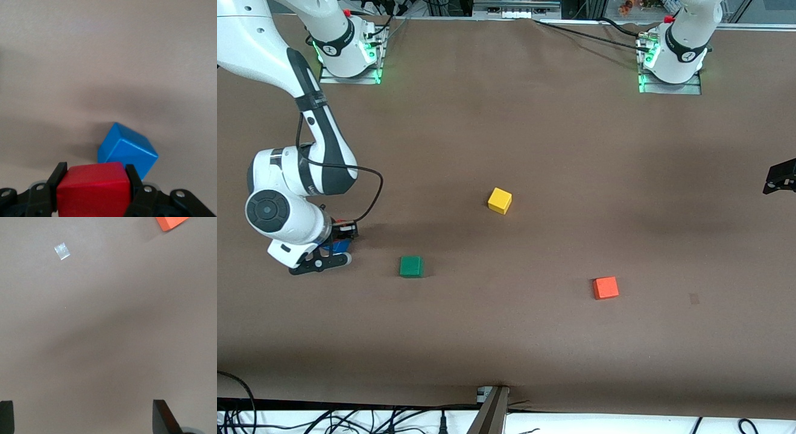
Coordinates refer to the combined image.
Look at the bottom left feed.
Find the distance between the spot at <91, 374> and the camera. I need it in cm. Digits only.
58.1
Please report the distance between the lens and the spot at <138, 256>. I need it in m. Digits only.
0.520
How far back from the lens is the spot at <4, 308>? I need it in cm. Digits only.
51.7
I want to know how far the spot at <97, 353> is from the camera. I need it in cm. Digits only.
56.9
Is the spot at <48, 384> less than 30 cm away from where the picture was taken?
no
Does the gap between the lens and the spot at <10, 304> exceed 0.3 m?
yes
